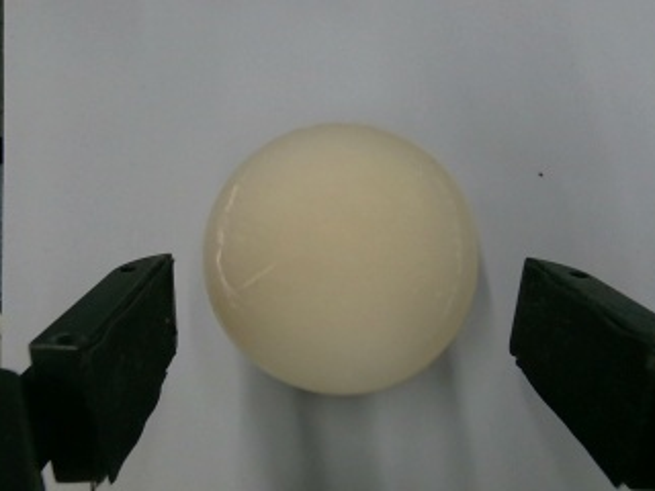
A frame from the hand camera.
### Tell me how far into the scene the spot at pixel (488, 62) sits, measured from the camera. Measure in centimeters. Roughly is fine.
15 cm

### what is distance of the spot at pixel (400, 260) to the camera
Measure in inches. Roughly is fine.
4 in

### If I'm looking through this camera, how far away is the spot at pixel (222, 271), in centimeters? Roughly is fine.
10 cm

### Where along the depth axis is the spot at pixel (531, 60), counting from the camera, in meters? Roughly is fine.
0.15 m

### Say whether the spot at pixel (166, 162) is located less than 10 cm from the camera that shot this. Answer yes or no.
no

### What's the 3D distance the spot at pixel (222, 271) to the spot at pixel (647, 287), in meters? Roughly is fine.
0.12 m

